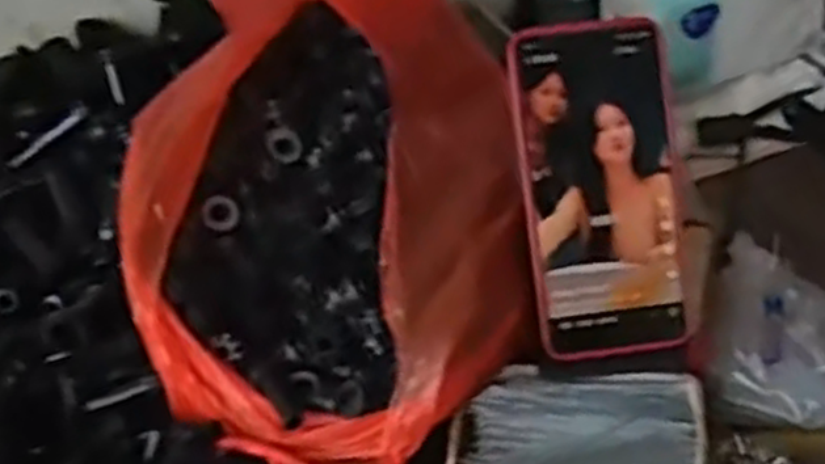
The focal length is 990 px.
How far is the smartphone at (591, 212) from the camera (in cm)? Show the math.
Edge pixels: (582, 22), (626, 357)
Actual size parallel to the image plane ≈ 16.9 cm
Size in pixels = sqrt((626 - 582)^2 + (357 - 22)^2) = 338 px
Depth = focal length * actual size / size in pixels = 990 * 16.9 / 338 = 49.5 cm
